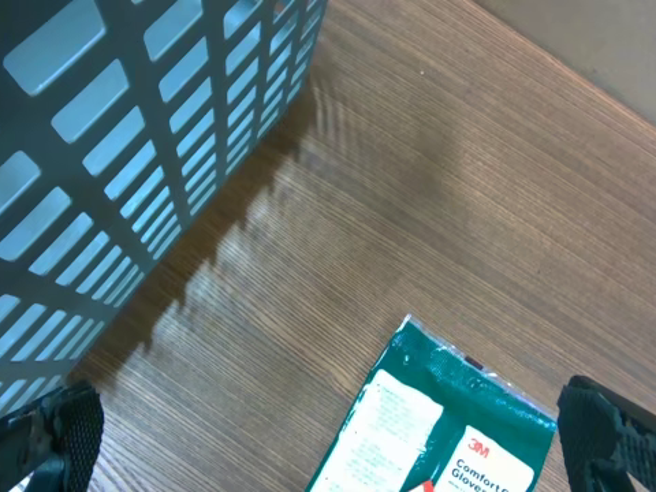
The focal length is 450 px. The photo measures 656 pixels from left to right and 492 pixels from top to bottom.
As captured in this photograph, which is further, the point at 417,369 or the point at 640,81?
the point at 640,81

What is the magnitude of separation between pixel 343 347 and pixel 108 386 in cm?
16.2

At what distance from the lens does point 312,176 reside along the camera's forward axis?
36.3 cm

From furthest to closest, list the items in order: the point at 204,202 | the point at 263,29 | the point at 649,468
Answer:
the point at 204,202
the point at 263,29
the point at 649,468

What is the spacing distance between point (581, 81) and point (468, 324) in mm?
279

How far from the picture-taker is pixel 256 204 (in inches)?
13.79

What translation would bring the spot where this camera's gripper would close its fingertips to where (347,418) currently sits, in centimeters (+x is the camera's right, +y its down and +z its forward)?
(1.3, 8.3, 20.5)

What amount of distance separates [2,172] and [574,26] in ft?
1.531

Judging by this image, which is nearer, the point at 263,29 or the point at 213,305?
the point at 263,29

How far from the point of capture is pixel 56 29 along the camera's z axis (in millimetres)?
103

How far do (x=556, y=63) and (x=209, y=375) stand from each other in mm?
429

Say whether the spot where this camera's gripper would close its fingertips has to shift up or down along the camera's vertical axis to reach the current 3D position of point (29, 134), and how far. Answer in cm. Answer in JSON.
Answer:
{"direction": "up", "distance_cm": 6.3}

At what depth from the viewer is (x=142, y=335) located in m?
0.310

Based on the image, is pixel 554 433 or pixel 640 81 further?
pixel 640 81

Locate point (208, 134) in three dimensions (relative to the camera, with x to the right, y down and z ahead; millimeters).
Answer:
(-60, -56, 222)

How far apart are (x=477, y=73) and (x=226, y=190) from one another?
0.261m

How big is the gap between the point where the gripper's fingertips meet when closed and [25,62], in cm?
10.2

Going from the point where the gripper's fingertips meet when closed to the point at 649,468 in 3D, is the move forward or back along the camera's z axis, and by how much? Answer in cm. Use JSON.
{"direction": "back", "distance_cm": 2.9}

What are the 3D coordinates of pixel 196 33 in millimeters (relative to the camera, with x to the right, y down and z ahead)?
(-46, -75, 157)

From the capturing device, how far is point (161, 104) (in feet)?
0.538

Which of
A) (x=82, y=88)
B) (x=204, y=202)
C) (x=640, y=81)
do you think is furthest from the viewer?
(x=640, y=81)

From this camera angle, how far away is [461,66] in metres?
0.418

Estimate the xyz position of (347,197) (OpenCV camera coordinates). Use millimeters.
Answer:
(16, -39, 361)

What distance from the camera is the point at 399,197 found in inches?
14.45

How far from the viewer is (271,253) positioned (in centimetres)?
33.9

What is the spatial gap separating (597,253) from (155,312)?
0.360 metres

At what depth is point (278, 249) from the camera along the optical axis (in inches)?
13.42
